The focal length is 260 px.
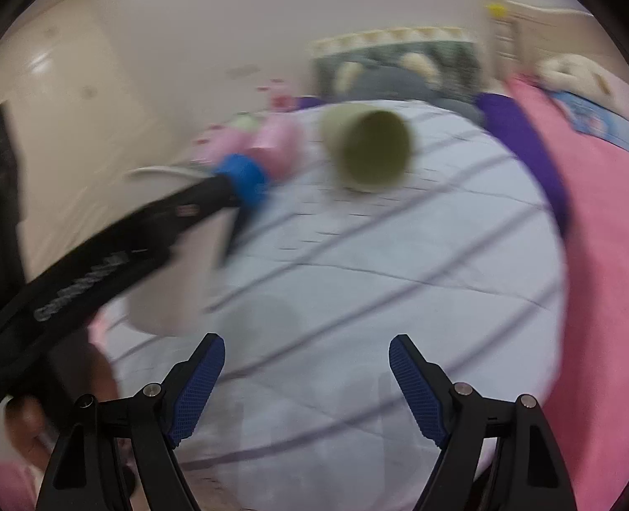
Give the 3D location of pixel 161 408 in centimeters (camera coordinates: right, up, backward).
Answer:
(-4.8, -4.8, -5.9)

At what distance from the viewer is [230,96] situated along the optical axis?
130.9 cm

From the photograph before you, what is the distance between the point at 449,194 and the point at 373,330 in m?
0.135

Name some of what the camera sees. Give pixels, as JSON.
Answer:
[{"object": "paper cup", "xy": [174, 303]}]

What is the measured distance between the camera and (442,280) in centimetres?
15.3

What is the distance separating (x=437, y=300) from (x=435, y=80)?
0.839 metres

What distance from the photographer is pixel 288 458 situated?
0.369ft

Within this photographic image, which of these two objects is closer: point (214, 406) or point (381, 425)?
point (381, 425)

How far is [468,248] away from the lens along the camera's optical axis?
15.9 centimetres

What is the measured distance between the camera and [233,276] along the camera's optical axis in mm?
220

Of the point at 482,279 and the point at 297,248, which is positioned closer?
the point at 482,279

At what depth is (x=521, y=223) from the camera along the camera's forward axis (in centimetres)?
15.3

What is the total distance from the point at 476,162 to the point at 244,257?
0.249 m

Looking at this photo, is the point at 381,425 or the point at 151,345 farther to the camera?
the point at 151,345

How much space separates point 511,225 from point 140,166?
2.118 metres

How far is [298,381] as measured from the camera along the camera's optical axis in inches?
5.63

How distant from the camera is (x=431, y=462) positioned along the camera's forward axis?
89 mm

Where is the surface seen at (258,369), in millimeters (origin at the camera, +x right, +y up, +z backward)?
(-38, -76, -157)
